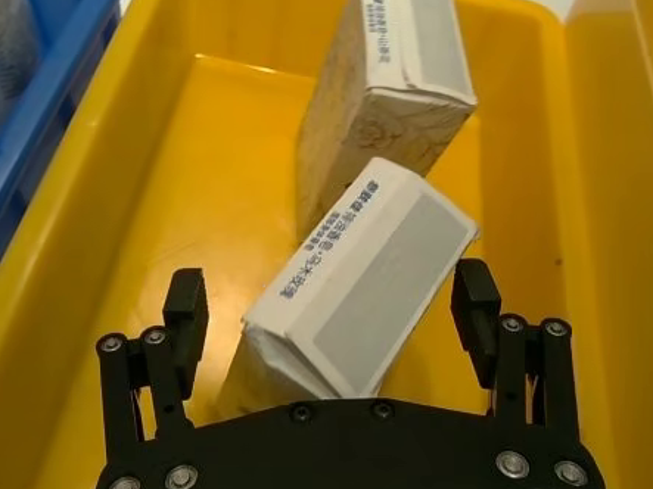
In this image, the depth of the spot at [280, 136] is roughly 279 mm.
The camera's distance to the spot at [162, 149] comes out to 262 mm.
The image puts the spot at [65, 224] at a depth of 176 mm.
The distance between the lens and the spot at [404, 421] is 117 mm.
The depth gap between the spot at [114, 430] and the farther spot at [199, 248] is 111 mm.
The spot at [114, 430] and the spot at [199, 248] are 119 mm apart.
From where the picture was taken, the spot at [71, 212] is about 178 mm away.
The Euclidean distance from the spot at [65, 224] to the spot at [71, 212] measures 4 mm.
